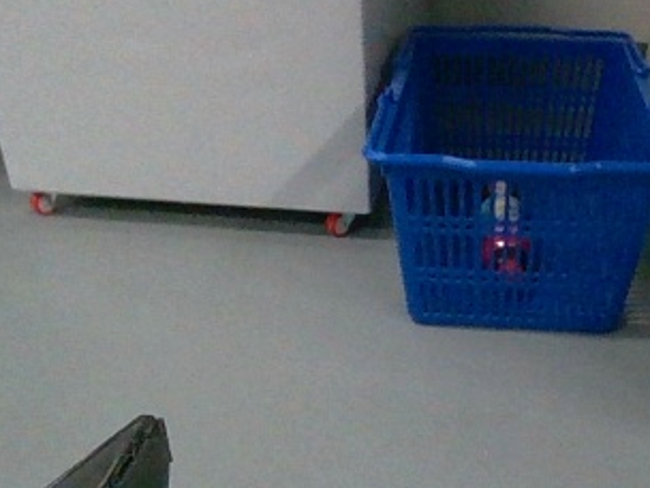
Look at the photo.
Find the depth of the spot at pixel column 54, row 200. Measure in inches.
Roughly 51.5 inches from the viewpoint.
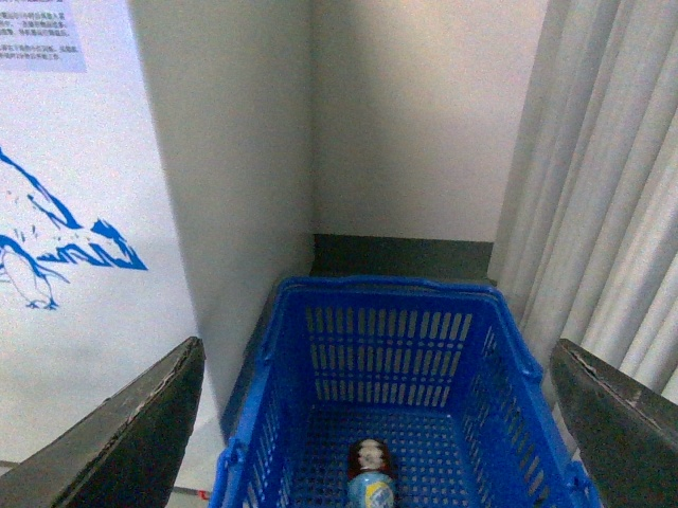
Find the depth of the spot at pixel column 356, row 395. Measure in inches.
Roughly 27.9 inches from the viewpoint.
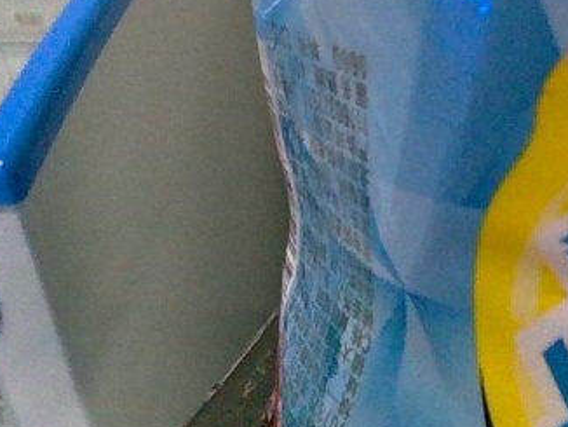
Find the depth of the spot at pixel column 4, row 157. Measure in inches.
Roughly 12.9 inches from the viewpoint.
